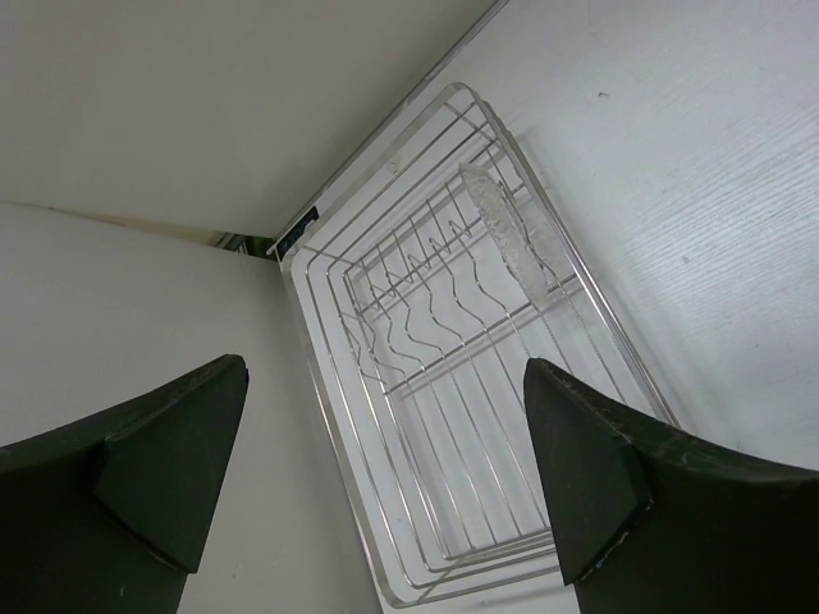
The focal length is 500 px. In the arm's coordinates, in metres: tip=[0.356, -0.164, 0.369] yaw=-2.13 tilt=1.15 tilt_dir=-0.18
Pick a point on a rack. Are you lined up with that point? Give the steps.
Rack: pixel (448, 422)
Going straight down, the gripper lands at: (666, 373)
Gap right in the picture ≈ -0.227 m
Gap up in the picture ≈ -0.056 m
Picture right, in the arm's axes = (cos(yaw), sin(yaw)) = (cos(-2.13), sin(-2.13)) = (-0.531, -0.848)
Picture up, in the arm's axes = (-sin(yaw), cos(yaw)) = (0.848, -0.531)
Move = gap right × picture right + gap up × picture up = -0.227 × (-0.531, -0.848) + (-0.056) × (0.848, -0.531) = (0.073, 0.222) m
Goal = tip + move = (0.356, -0.164) + (0.073, 0.222) = (0.429, 0.058) m
Length of the move = √(0.073² + 0.222²) = 0.234 m
Lined up (within 0.02 m)? 0.234 ≥ 0.02, so no
